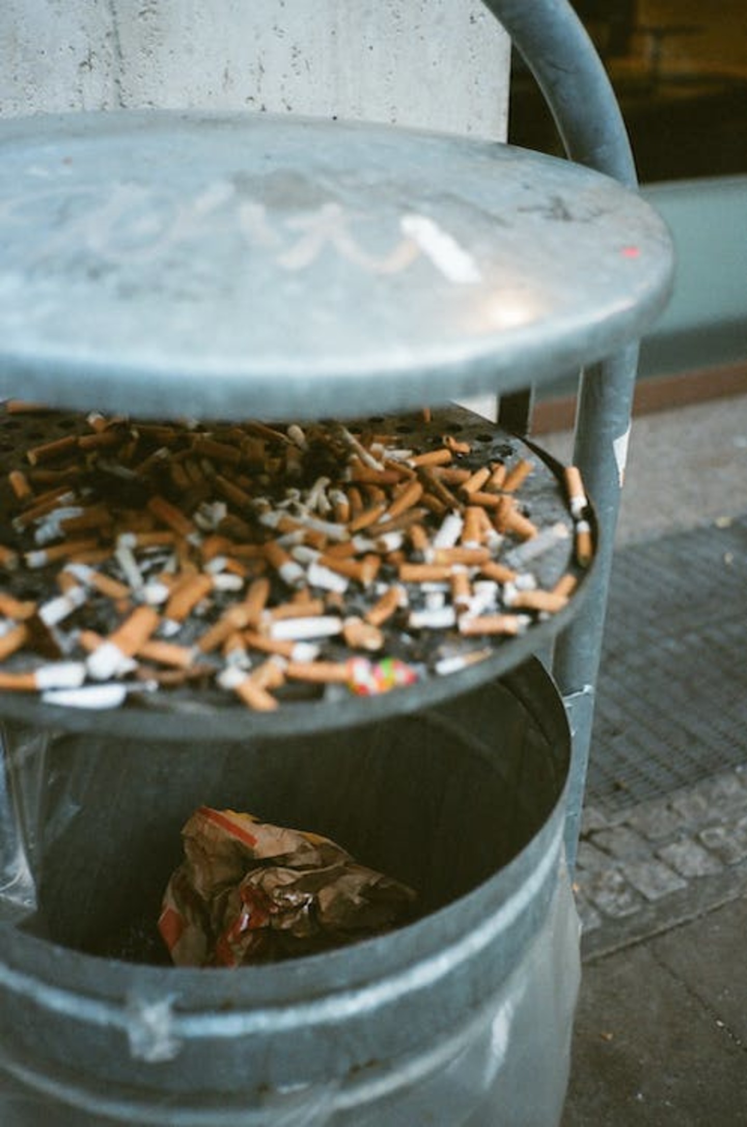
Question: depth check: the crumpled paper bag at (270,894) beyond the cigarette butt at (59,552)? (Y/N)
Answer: Y

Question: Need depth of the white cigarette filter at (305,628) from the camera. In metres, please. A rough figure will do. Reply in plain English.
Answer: About 0.71 m.

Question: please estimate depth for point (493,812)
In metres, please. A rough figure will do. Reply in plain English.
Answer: Looks like 0.92 m.

